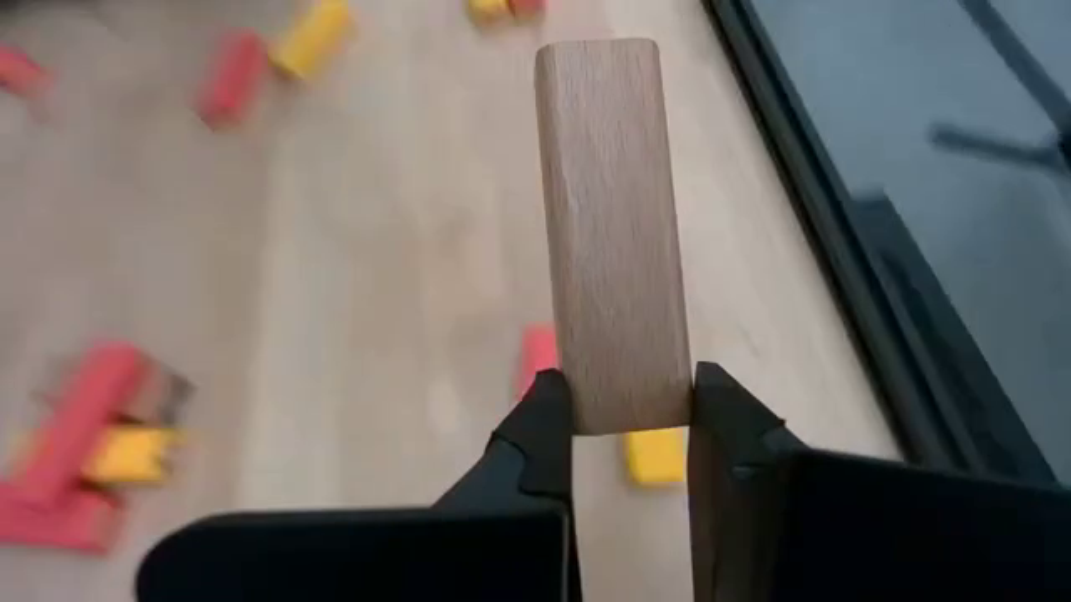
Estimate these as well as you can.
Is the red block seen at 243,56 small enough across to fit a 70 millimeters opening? Yes
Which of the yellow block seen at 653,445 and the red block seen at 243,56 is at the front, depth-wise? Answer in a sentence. The yellow block is in front.
